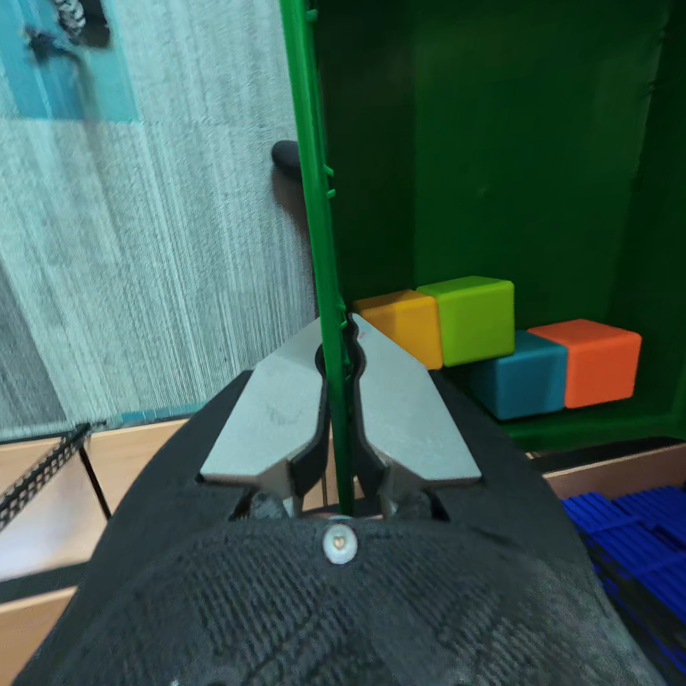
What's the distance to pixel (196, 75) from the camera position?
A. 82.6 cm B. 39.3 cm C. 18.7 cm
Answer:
A. 82.6 cm
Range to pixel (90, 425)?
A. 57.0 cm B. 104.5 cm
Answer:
B. 104.5 cm
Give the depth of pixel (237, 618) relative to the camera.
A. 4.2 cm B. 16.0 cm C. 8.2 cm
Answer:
A. 4.2 cm
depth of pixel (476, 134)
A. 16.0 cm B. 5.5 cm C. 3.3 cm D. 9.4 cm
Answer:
A. 16.0 cm
